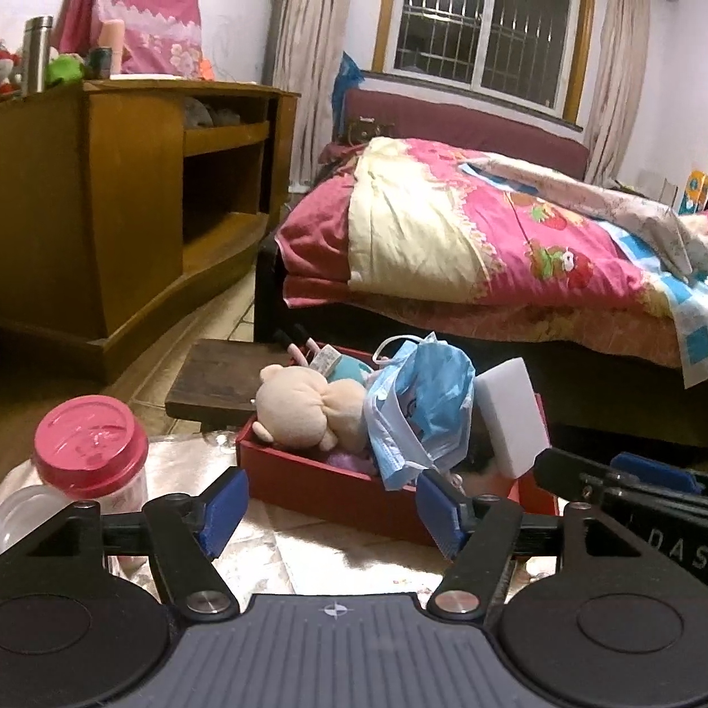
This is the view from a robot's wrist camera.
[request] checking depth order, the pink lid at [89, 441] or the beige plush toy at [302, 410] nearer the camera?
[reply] The pink lid is closer.
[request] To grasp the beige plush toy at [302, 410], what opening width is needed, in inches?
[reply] 3.5 in wide.
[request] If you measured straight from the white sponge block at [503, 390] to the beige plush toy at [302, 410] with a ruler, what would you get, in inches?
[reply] roughly 6.8 in
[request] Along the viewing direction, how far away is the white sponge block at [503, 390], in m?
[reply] About 0.344 m from the camera.
